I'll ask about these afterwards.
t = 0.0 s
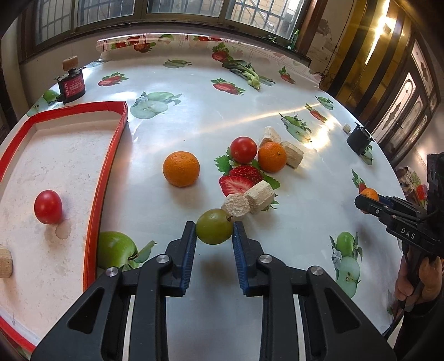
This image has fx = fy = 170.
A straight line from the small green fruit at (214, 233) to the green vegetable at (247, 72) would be 45.3 centimetres long.
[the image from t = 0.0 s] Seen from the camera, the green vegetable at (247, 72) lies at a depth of 39.9 centimetres.
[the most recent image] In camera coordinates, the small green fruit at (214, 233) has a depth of 11.2 centimetres.
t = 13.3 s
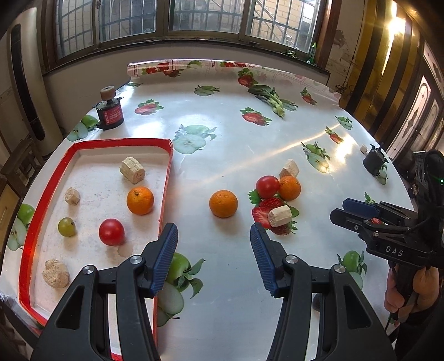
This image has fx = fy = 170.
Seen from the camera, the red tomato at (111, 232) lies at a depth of 15.9 centimetres.
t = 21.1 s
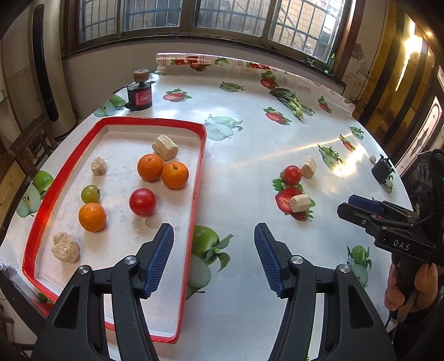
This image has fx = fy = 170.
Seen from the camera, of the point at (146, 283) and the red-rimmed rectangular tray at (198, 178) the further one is the red-rimmed rectangular tray at (198, 178).
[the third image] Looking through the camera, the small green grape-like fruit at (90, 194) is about 17.5 centimetres away.
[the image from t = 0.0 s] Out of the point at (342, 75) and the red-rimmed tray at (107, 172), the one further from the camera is the point at (342, 75).
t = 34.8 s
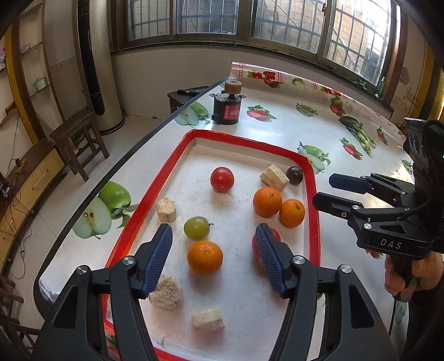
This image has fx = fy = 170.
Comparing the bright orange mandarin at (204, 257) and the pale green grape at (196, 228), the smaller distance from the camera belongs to the bright orange mandarin.
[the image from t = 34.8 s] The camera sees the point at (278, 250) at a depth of 8.5 centimetres.
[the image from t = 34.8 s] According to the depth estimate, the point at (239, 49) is 101.4 centimetres from the camera.
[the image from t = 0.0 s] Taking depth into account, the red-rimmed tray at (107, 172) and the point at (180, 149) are 9.0 centimetres apart.
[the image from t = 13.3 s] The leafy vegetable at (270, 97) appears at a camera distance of 45.5 centimetres.
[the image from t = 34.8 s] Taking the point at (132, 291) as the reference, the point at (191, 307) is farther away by 8.0 centimetres.
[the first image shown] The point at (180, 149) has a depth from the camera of 19.8 centimetres.
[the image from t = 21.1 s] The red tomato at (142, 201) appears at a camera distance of 17.7 centimetres.
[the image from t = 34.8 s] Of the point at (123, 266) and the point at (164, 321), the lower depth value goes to the point at (123, 266).
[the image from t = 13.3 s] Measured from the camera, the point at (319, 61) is 92.2 centimetres away.
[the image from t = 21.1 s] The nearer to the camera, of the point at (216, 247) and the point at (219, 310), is the point at (219, 310).
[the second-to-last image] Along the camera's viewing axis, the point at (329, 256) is 18.6 centimetres out.
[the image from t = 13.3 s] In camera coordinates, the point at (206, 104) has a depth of 41.2 centimetres.
